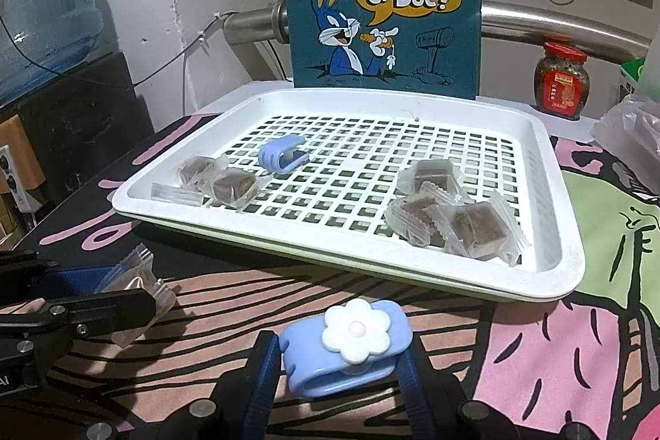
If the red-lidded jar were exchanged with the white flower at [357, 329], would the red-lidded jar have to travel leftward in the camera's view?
yes
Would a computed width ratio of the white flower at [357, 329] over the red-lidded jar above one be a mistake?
yes
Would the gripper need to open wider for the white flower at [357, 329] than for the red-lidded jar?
no
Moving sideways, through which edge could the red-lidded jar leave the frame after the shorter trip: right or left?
right
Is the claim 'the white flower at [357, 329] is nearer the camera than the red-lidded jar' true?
yes
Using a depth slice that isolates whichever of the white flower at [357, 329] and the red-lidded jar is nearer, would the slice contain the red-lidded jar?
no
